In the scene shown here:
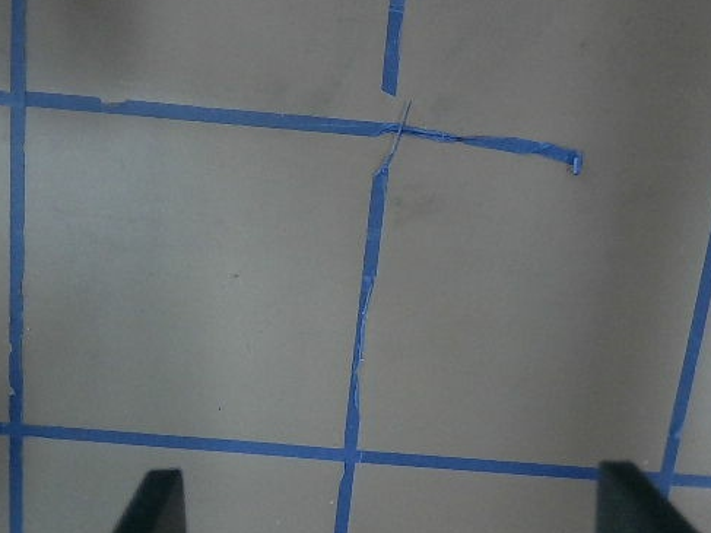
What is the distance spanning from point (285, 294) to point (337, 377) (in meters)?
0.072

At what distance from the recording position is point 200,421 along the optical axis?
49.5cm

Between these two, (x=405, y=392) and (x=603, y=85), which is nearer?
(x=603, y=85)

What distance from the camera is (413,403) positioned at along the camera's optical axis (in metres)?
0.498

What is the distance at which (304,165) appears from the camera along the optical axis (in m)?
0.455

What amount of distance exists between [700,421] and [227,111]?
1.335 feet

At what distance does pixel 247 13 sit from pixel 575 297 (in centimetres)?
29.6

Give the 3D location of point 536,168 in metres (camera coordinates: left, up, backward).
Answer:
(-0.123, 0.066, -0.461)

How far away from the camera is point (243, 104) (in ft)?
1.456

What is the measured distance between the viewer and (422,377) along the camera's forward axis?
0.494m

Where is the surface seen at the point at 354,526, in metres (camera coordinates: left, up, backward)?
(0.001, -0.196, -0.520)

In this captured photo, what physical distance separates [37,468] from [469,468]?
32.0 centimetres

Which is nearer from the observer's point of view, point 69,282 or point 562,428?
point 69,282

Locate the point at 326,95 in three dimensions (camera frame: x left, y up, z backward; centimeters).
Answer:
(1.9, 11.3, -44.4)

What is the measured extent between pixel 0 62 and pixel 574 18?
1.234 ft

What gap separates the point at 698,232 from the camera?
1.563ft

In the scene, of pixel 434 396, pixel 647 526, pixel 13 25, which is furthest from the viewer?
pixel 434 396

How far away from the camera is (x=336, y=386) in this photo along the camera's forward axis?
0.493 metres

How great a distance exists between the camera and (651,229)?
1.557 ft

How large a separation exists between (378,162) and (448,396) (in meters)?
0.177

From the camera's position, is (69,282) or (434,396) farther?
(434,396)

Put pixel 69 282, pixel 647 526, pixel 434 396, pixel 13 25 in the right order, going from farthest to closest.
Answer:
pixel 434 396
pixel 69 282
pixel 13 25
pixel 647 526

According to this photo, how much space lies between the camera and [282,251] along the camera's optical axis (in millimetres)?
468
